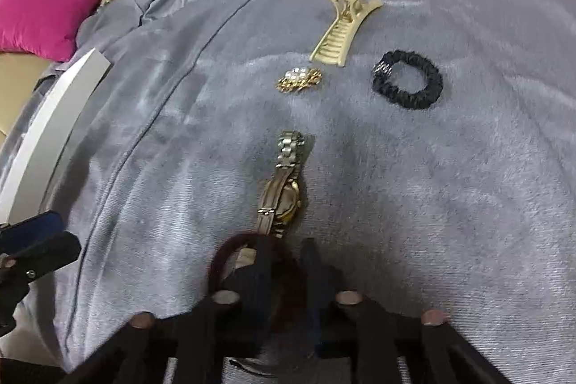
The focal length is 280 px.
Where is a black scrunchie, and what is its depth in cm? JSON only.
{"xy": [408, 80], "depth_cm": 17.5}
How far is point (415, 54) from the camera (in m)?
0.18
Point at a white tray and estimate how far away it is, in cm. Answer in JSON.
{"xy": [50, 135], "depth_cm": 25.8}
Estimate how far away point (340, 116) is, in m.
0.18
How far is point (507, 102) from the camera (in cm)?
13.7
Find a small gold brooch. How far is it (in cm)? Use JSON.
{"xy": [298, 80], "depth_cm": 19.8}
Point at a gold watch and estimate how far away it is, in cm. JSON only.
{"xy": [283, 197], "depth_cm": 15.4}
